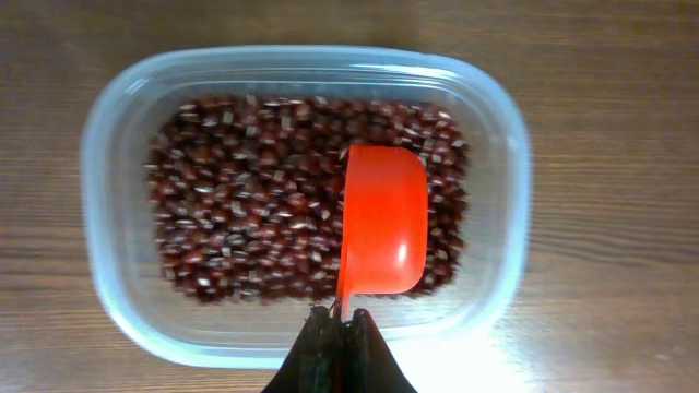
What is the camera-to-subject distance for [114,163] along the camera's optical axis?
5.01 inches

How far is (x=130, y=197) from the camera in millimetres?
135

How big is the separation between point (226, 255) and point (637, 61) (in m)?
0.26

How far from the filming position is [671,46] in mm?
214

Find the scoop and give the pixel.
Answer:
[382, 223]

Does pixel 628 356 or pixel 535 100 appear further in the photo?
pixel 628 356

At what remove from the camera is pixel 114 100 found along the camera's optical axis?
4.72 inches

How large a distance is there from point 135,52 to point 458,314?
208mm

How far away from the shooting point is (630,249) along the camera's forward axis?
0.23m

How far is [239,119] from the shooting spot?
0.485 feet

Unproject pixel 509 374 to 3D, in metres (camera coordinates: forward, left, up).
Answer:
(0.230, -0.107, -0.117)

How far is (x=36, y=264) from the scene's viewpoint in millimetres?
197

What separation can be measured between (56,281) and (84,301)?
1.9cm

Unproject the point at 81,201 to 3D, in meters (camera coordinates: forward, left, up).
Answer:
(0.195, 0.147, -0.003)

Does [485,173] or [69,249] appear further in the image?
[69,249]

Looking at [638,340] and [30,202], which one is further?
[638,340]

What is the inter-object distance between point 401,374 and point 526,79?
0.665 feet

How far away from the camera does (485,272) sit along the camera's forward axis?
5.77 inches
